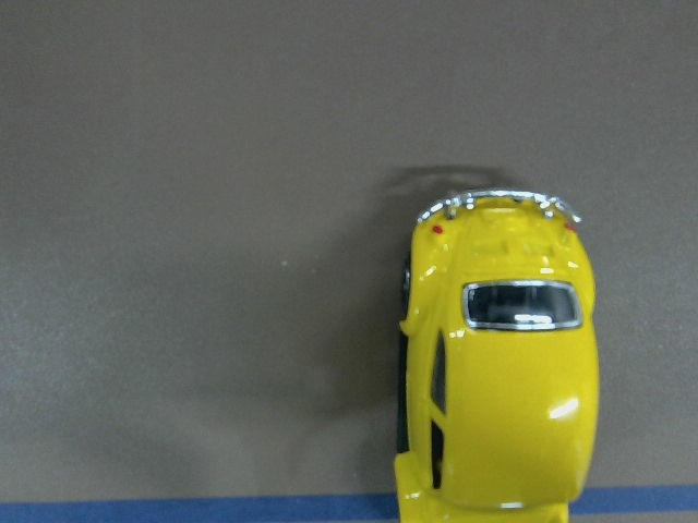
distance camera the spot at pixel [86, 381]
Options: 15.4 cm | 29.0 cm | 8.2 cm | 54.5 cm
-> 15.4 cm
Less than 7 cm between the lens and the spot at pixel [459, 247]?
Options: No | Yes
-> No
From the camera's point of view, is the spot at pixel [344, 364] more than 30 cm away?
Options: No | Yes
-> No
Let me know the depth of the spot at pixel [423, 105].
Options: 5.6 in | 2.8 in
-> 5.6 in
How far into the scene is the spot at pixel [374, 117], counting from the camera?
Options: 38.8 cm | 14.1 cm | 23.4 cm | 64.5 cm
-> 14.1 cm
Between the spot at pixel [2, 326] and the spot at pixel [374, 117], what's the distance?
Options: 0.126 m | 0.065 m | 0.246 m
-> 0.126 m
